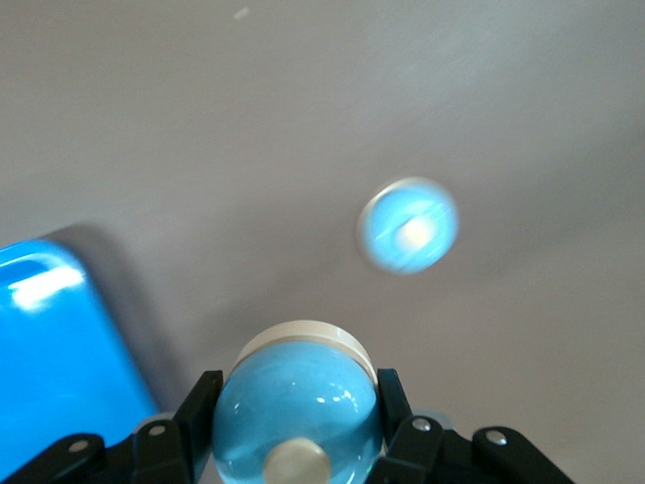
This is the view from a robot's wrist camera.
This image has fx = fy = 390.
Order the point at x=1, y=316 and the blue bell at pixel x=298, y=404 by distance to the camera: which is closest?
blue bell at pixel x=298, y=404
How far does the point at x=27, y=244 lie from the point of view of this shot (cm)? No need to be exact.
27
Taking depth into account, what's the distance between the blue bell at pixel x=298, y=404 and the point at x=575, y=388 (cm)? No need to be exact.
30
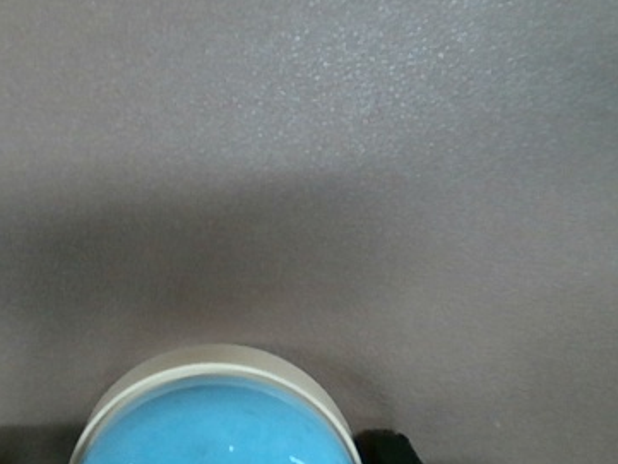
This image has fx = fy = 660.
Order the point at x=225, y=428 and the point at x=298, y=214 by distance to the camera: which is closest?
point at x=225, y=428
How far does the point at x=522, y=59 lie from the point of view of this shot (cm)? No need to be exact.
14
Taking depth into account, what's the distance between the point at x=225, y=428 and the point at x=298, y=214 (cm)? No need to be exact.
5
